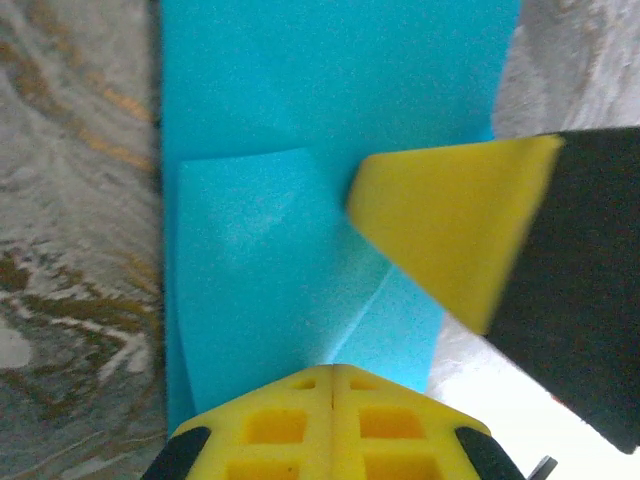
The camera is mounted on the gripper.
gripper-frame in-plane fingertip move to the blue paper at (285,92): 0.9 centimeters to the left, then 6.5 centimeters up
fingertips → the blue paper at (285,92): 6.6 centimeters
